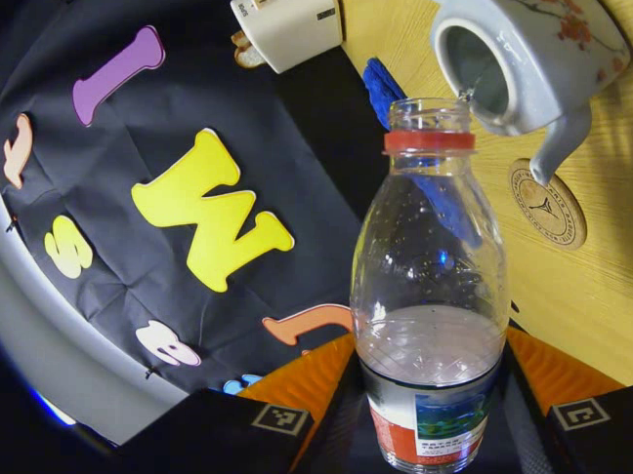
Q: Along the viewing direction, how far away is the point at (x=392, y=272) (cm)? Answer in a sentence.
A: The range from the camera to the point at (x=392, y=272) is 9 centimetres.
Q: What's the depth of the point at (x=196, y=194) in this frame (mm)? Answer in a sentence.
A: Seen from the camera, the point at (x=196, y=194) lies at a depth of 708 millimetres.
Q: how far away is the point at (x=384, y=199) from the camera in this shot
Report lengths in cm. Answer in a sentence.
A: Seen from the camera, the point at (x=384, y=199) lies at a depth of 10 centimetres.
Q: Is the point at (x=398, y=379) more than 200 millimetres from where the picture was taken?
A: no
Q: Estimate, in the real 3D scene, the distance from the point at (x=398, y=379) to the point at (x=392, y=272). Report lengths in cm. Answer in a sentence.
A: A straight line from the point at (x=398, y=379) to the point at (x=392, y=272) would be 5 centimetres long.
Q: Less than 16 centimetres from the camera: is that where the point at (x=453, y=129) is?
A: yes
